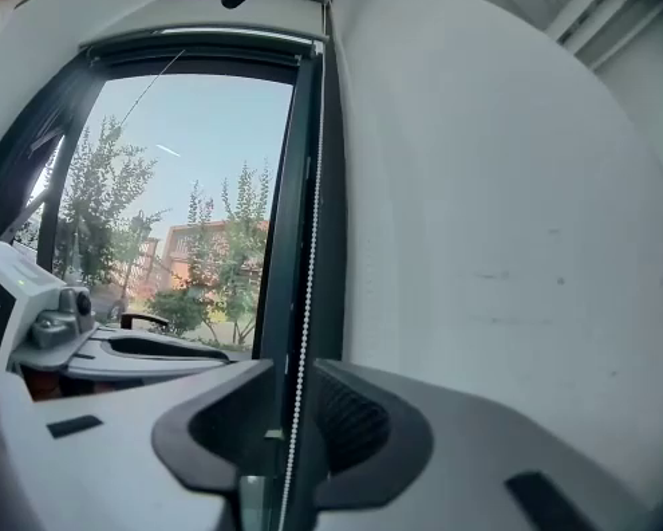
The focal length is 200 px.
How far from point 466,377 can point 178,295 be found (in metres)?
0.49

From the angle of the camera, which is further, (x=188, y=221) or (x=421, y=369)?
(x=188, y=221)

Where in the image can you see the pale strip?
(217, 31)

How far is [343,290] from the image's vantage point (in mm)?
216

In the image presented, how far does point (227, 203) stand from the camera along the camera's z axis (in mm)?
411

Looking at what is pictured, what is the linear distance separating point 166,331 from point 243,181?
1.295 feet

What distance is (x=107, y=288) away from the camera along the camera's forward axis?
30.2 cm

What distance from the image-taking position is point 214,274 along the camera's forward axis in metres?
0.40

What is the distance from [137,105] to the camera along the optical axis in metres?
0.31

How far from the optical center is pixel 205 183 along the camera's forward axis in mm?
393

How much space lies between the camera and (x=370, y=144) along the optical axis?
0.658ft

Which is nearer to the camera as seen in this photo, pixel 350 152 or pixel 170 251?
pixel 350 152

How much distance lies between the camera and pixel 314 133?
305 millimetres

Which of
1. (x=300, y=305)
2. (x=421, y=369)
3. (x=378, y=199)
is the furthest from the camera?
(x=300, y=305)

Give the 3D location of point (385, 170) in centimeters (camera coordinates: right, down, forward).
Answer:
(5.0, -8.3, 17.2)

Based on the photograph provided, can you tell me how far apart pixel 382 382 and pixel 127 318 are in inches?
21.18

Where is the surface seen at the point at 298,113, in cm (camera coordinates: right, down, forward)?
(-5.1, -27.2, 30.6)

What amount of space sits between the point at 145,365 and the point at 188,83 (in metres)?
0.70
